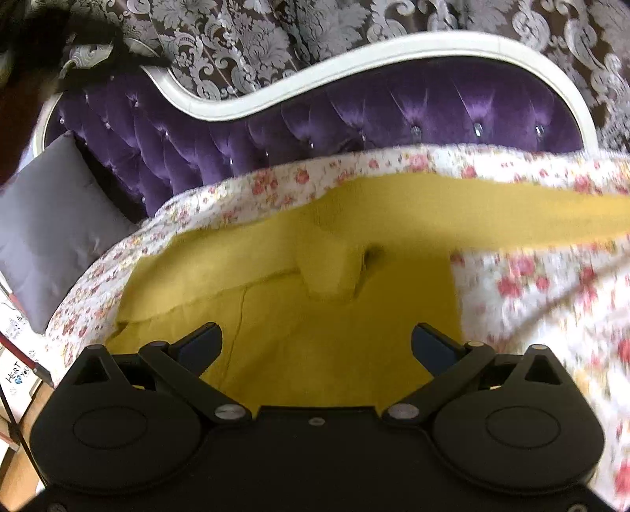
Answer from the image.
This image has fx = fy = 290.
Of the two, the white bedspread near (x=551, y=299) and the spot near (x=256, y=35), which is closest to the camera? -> white bedspread
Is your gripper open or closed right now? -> It's open.
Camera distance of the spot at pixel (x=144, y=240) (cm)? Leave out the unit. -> 51.3
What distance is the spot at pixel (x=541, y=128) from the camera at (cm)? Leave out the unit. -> 30.7
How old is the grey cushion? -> I can't tell from the photo.
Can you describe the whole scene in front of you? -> I'm looking at a bed with a tufted purple headboard edged in white, in front of a patterned grey and brown backdrop. A mustard-yellow garment is laid out on the floral bedding, with one sleeve stretched out to the right. A grey cushion sits on the left, and my black gripper is at the bottom of the view.
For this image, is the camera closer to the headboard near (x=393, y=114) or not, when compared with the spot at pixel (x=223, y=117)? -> yes
